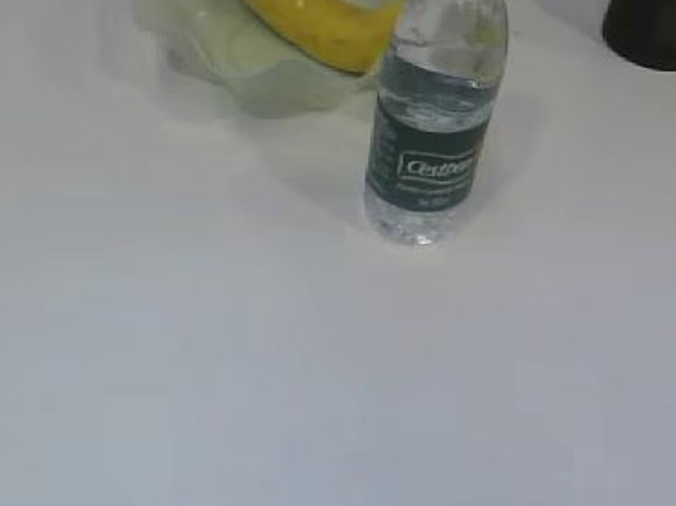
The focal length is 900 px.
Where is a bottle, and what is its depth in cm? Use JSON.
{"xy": [440, 70], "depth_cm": 42.6}
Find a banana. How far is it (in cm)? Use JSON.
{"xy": [339, 33], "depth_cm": 58.9}
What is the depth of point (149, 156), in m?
0.554
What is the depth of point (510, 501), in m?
0.413
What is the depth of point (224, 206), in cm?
52.9
